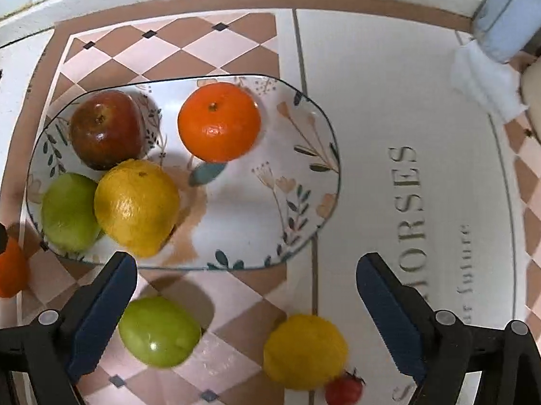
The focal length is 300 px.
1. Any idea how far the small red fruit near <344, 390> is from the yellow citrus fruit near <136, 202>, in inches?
8.0 inches or so.
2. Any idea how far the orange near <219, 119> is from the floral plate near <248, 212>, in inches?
2.9 inches or so.
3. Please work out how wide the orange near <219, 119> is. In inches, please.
2.3 inches, roughly.
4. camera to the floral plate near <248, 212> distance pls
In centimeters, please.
About 22.7 centimeters from the camera.
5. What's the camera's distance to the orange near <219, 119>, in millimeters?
Close to 202 millimeters.
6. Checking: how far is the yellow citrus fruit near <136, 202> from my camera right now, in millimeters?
178 millimeters.
